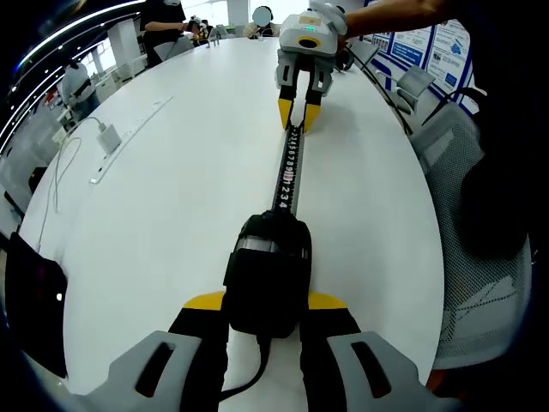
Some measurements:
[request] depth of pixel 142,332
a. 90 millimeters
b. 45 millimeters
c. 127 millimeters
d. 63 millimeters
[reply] c.
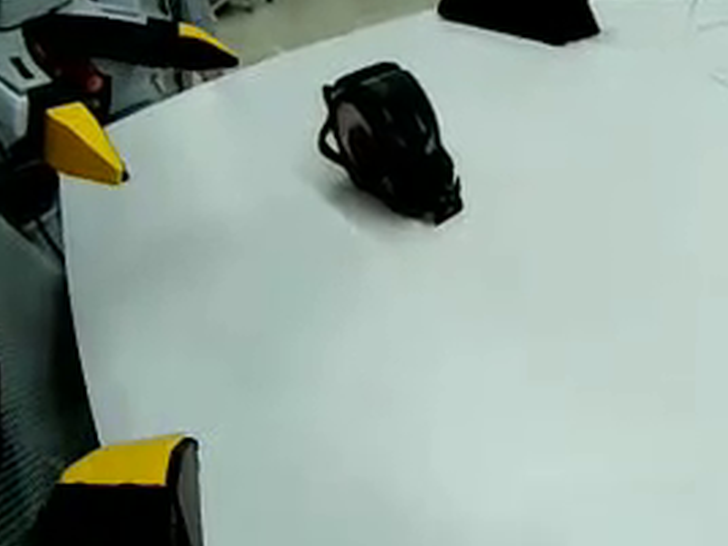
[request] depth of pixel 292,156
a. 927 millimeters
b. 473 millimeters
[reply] b.
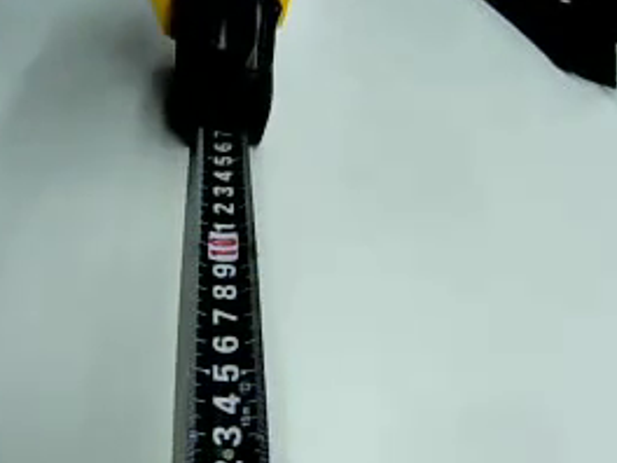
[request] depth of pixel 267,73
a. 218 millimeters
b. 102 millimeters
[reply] a.
